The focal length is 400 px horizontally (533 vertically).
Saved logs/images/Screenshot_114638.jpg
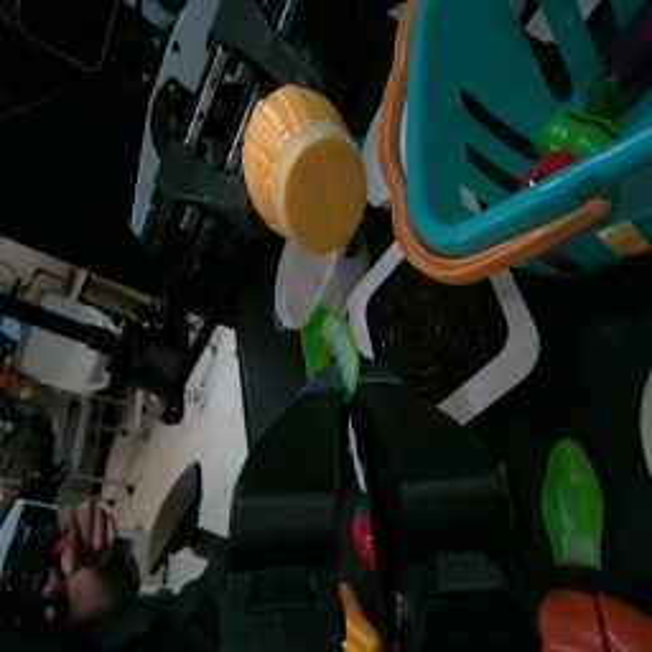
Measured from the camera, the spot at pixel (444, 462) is 8 cm away.
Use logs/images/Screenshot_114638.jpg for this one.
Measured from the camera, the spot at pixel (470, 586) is 7 cm away.
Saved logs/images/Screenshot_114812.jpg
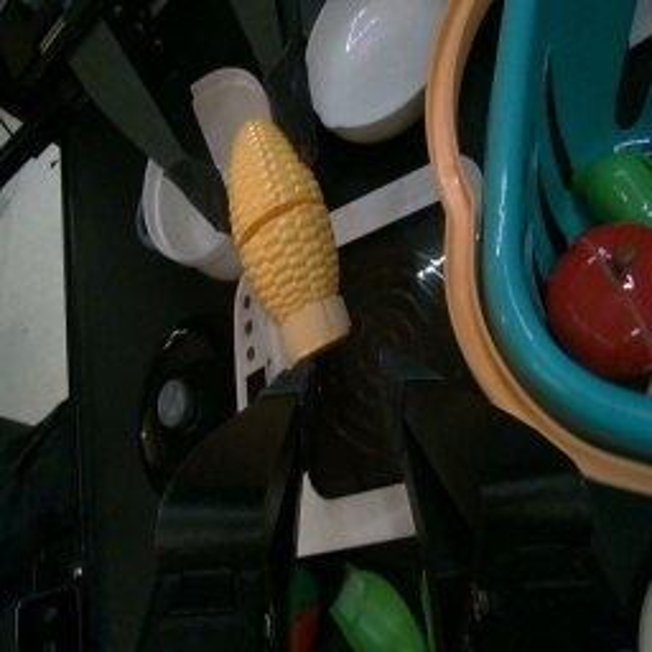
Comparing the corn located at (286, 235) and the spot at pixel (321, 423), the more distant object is the spot at pixel (321, 423).
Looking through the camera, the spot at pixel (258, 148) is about 16 cm away.
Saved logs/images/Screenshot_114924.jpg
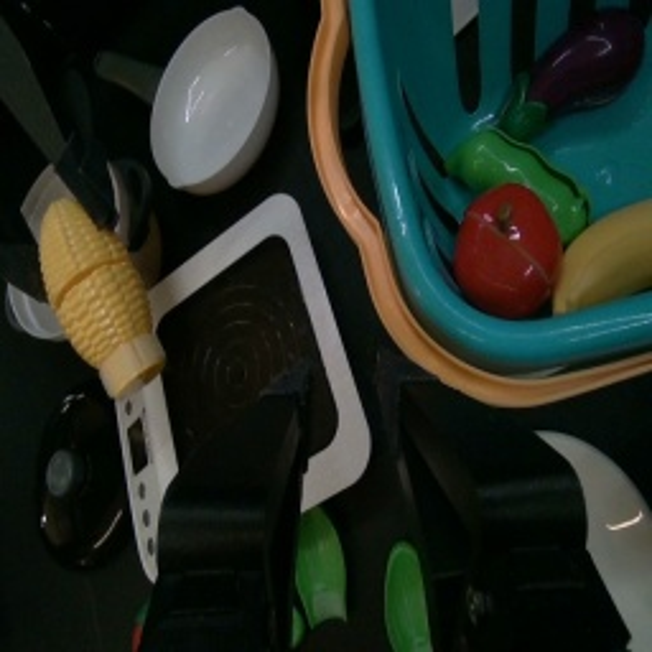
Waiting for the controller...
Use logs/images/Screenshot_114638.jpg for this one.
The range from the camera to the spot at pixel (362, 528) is 33 cm.
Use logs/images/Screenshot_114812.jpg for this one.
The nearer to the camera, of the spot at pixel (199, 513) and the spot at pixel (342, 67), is the spot at pixel (199, 513).
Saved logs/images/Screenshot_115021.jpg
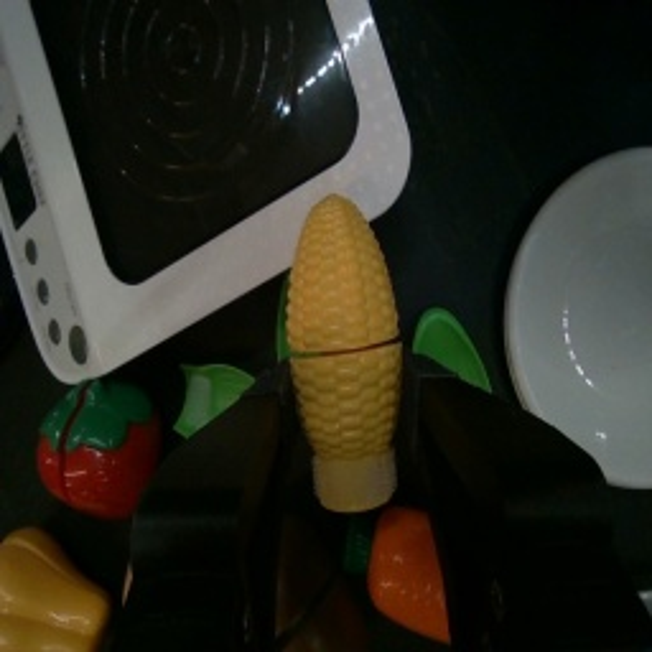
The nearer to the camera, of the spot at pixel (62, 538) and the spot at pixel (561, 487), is the spot at pixel (561, 487).
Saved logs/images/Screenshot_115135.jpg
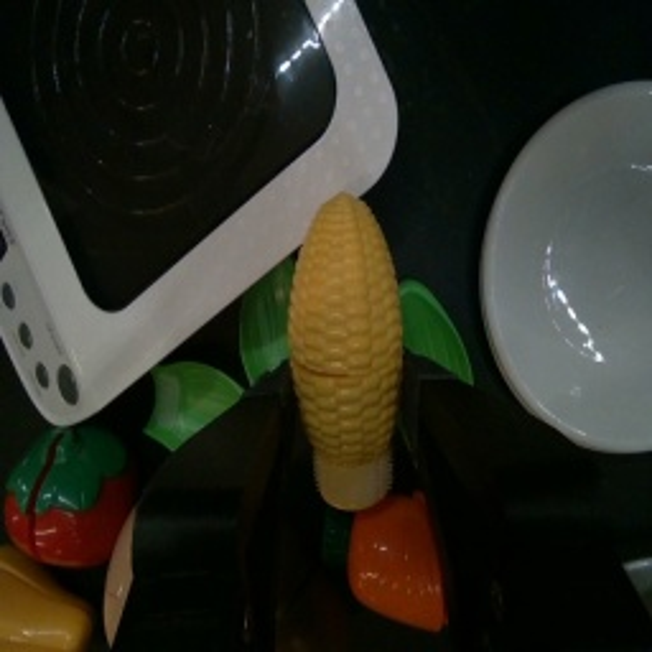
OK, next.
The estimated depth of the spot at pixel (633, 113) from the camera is 15 cm.
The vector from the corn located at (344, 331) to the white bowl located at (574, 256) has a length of 11 cm.
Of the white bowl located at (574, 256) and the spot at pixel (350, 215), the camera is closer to the spot at pixel (350, 215).
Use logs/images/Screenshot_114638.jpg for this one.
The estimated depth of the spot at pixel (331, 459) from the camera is 8 cm.
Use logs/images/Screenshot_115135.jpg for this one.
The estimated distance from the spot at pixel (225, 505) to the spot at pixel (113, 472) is 13 cm.
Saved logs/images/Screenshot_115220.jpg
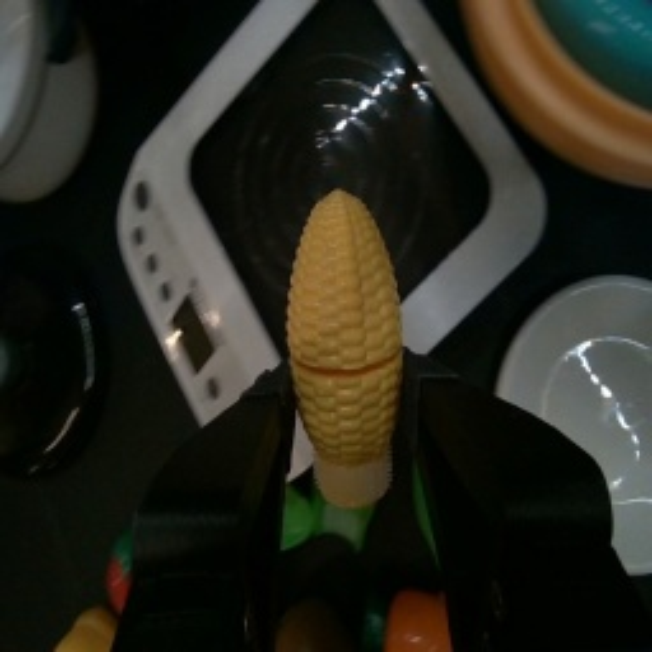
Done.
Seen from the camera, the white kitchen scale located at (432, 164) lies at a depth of 22 cm.
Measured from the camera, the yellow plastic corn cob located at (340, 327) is 11 cm away.
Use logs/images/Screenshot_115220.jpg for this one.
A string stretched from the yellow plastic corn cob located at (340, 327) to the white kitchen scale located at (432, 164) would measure 13 cm.
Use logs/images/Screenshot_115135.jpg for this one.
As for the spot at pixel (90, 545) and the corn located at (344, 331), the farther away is the spot at pixel (90, 545).
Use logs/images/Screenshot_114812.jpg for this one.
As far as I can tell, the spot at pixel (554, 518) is 7 cm from the camera.
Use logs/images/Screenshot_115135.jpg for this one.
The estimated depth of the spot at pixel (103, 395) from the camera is 17 cm.
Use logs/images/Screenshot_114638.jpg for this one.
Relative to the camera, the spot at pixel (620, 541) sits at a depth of 22 cm.
